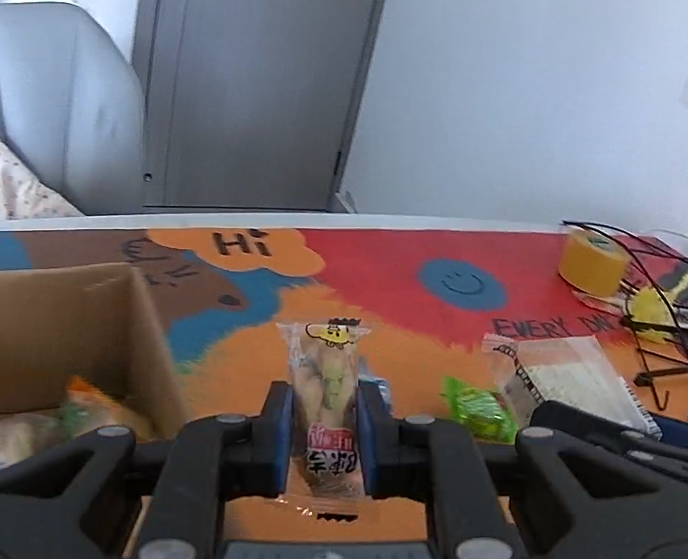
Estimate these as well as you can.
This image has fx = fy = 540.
Work out whether the spot at 496,470 or the spot at 36,96 is the more distant one. Use a full sentence.

Measured from the camera, the farther of the spot at 496,470 and the spot at 36,96 is the spot at 36,96.

Please tell me the depth of the spot at 307,217 as seen from the camera. Use a full sentence.

The z-distance from the camera to the spot at 307,217 is 58 centimetres.

What's the camera depth reading for the spot at 170,139? Use a full sentence.

The depth of the spot at 170,139 is 186 centimetres.

In this picture, how far from the camera is the spot at 449,304? Use a full sentence.

Along the camera's viewing axis, the spot at 449,304 is 50 centimetres out.

I want to know how far the spot at 681,269 is from the camera. Use a full sentence.

The scene depth at the spot at 681,269 is 73 centimetres.

Find the depth of the spot at 137,99. Use a full sentence.

The estimated depth of the spot at 137,99 from the camera is 83 centimetres.

